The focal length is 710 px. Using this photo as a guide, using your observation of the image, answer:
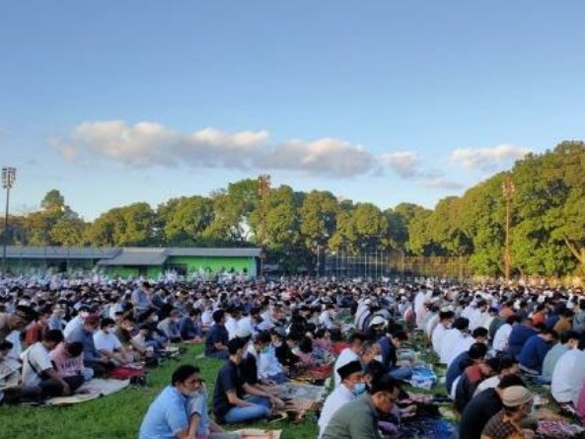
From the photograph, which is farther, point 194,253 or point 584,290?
point 194,253

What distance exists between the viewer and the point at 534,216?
1603 inches

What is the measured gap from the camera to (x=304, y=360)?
12.2m

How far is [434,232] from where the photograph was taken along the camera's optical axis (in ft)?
183

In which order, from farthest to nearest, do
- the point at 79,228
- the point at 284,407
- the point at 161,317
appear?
the point at 79,228
the point at 161,317
the point at 284,407

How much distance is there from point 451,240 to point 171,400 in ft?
164

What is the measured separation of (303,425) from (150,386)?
357cm

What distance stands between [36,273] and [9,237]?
32.5m

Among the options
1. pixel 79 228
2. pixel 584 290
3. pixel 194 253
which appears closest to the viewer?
pixel 584 290

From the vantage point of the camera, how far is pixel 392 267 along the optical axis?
61.1 metres

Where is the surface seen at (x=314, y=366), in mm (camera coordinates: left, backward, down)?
(-378, -12206, 2546)

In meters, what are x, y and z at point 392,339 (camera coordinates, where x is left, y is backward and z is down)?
(-1.51, -10.61, 1.82)

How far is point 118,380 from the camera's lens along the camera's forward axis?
11.0 meters

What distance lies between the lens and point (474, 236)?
4866 centimetres

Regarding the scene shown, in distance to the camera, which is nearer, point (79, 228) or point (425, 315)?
point (425, 315)

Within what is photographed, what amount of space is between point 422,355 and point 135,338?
5.86 m

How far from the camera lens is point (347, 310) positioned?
25.4 m

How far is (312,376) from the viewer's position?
11.7 m

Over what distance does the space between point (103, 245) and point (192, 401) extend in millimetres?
58420

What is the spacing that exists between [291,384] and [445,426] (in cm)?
333

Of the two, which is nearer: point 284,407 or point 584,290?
point 284,407

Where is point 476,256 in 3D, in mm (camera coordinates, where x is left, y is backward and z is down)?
(-12678, -47940, 2578)

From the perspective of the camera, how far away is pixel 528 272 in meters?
42.2
